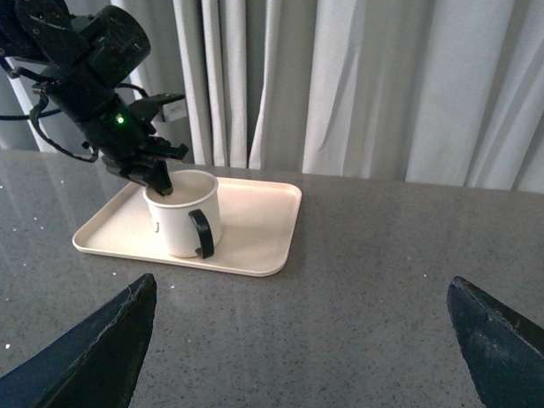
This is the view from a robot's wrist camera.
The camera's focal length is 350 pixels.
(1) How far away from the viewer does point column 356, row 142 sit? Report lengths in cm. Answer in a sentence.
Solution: The camera sees point column 356, row 142 at a depth of 62.6 centimetres.
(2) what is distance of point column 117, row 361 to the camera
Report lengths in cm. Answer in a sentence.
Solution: Point column 117, row 361 sits 7.8 centimetres from the camera.
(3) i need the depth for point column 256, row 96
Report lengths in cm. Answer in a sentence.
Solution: The camera is separated from point column 256, row 96 by 62.8 centimetres.
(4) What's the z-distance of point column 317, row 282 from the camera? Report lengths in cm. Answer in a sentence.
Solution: Seen from the camera, point column 317, row 282 lies at a depth of 43.7 centimetres.
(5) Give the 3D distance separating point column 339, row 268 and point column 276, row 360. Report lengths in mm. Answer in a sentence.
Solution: Measured point to point, point column 339, row 268 and point column 276, row 360 are 157 millimetres apart.
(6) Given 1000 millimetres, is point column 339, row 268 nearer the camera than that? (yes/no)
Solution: yes
